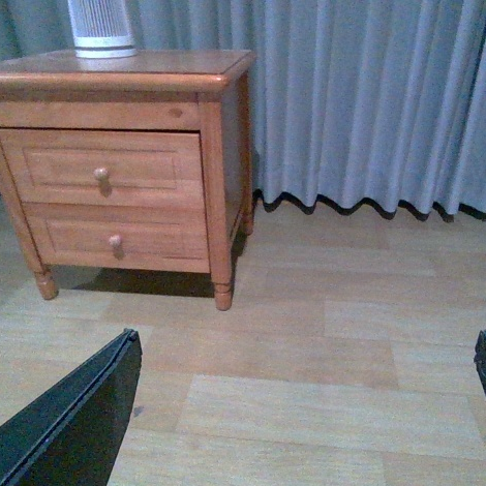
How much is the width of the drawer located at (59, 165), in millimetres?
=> 134 millimetres or so.
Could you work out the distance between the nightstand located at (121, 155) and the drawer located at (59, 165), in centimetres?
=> 12 centimetres
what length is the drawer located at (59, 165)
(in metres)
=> close to 0.36 metres
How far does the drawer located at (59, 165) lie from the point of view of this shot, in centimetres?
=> Close to 74 centimetres.
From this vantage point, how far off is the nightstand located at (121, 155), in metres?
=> The depth is 0.72 metres.
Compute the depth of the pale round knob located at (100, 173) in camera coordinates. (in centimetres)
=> Approximately 74 centimetres.
